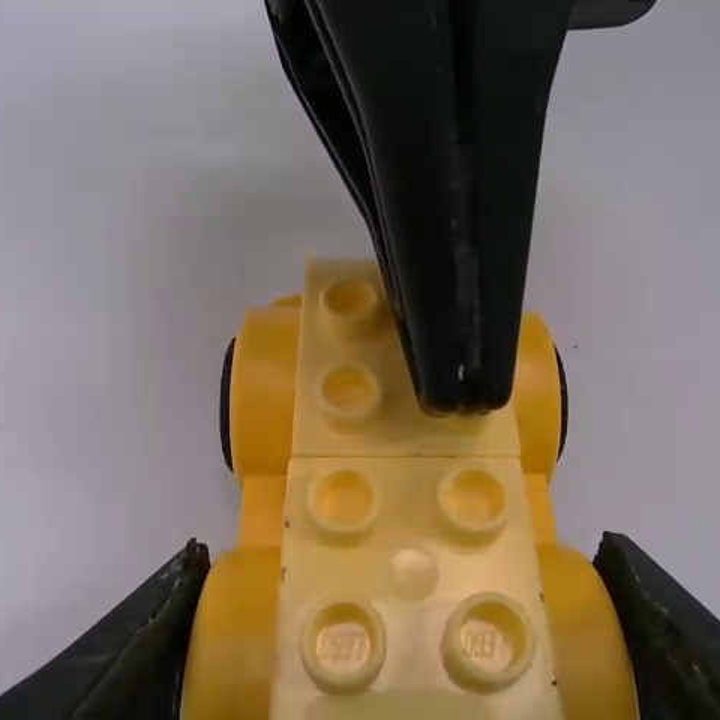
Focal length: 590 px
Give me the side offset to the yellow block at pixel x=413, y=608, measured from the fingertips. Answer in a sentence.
I need to move sideways to line up with the yellow block at pixel x=413, y=608, and the move is 0.004m to the right.
